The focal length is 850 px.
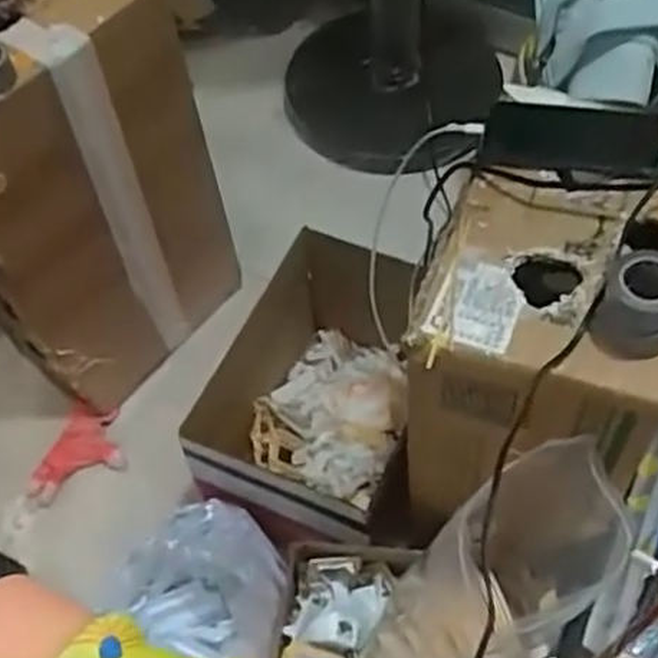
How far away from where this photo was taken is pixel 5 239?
3.425ft

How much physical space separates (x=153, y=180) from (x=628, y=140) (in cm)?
61.4

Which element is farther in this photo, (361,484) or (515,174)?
(361,484)

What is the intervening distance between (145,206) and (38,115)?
0.653 feet

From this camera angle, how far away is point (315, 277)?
1.271m

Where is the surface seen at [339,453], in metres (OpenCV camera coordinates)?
(0.015, 0.174, 1.194)

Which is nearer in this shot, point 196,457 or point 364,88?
point 196,457

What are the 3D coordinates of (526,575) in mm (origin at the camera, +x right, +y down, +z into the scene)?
(207, 257, 883)

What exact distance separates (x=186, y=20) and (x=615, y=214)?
130.4 cm

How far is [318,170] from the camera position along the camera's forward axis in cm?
165.1

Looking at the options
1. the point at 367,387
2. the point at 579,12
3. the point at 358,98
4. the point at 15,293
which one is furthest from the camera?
the point at 358,98

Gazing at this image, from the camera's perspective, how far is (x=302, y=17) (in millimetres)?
1833

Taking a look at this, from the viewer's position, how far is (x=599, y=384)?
66.8 cm

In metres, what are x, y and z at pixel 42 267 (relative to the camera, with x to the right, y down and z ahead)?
(-0.364, -0.077, 1.095)

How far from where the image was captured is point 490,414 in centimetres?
75.2

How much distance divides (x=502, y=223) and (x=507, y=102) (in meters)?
0.145

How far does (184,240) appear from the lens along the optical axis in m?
1.261

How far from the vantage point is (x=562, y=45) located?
99.1 centimetres

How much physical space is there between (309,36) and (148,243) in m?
0.876

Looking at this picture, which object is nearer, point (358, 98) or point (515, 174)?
point (515, 174)

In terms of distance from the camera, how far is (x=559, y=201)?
30.70 inches

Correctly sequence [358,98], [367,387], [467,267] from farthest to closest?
[358,98] → [367,387] → [467,267]

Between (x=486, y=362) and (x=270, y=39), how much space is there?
1.353 meters
